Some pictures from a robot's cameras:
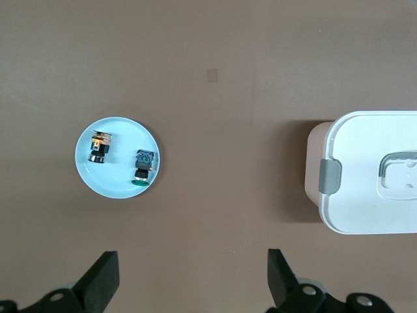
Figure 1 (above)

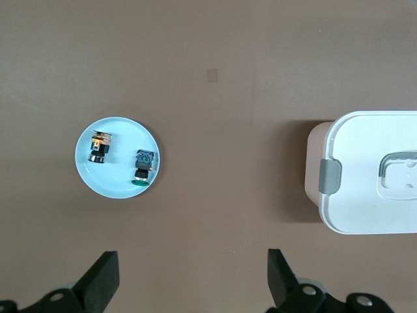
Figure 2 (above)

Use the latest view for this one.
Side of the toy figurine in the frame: left.
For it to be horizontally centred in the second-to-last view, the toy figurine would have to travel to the right.
